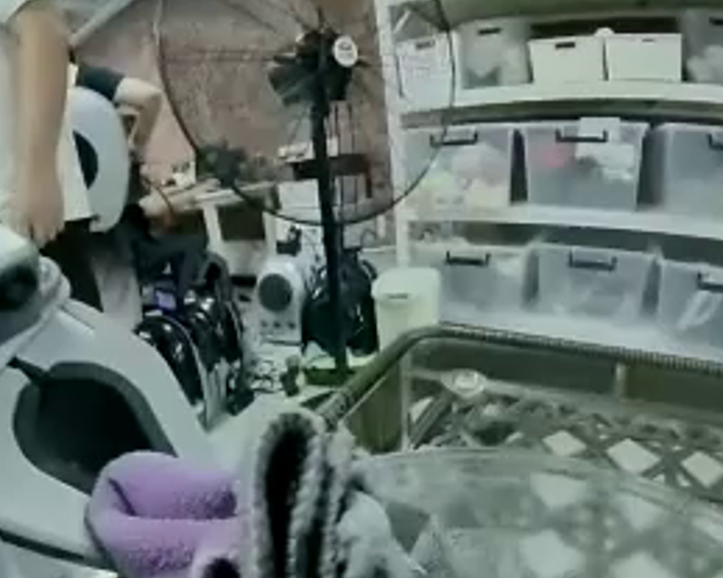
(1) From where the camera sits, does the spot at (85, 414) lie nearer than the spot at (674, 194)?
Solution: yes
(2) How far away does the spot at (20, 529) sit from the point where this was shot?
Solution: 0.3 ft
(3) Can you estimate how far the spot at (20, 529) is from the spot at (545, 283)?
Solution: 5.4 ft
(4) the spot at (573, 194) further than 9 ft from cam
Solution: no
